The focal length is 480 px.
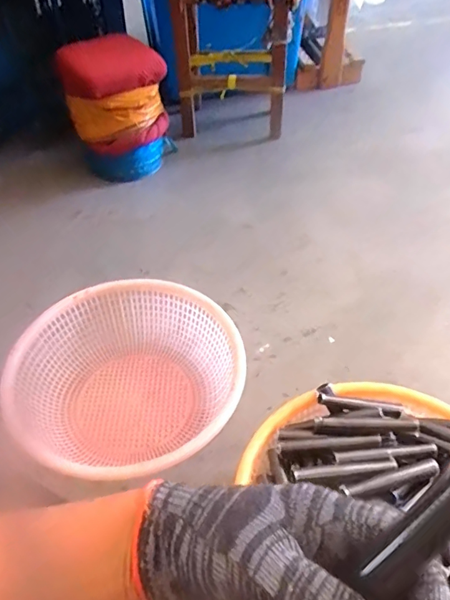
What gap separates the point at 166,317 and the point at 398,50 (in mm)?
1608

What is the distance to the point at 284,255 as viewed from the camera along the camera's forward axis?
1169mm

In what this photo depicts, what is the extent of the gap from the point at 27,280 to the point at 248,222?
564 mm

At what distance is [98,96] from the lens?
1.231 metres

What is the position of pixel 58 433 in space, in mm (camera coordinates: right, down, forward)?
(-305, 246, 865)

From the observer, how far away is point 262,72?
5.110 ft

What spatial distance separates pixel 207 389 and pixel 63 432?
0.277m

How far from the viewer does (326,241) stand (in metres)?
1.193

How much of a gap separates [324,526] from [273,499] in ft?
0.084

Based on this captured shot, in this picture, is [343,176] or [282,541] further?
[343,176]

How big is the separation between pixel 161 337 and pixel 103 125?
0.647m

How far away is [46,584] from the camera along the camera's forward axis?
23.4cm

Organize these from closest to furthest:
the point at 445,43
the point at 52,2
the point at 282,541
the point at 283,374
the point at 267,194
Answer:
1. the point at 282,541
2. the point at 283,374
3. the point at 267,194
4. the point at 52,2
5. the point at 445,43

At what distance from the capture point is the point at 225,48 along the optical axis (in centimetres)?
154.8

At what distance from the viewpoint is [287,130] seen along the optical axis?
60.55 inches

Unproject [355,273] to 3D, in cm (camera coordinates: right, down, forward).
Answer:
(29.9, -5.9, 110.9)

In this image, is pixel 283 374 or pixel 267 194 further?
pixel 267 194

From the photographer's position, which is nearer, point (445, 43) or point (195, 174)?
point (195, 174)

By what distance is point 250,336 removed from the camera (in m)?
1.005

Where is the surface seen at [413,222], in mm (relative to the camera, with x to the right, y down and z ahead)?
(486, -200, 1255)

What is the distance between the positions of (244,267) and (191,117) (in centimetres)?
63.5

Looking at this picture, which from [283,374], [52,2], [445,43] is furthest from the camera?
[445,43]

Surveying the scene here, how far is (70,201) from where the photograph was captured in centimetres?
133.9
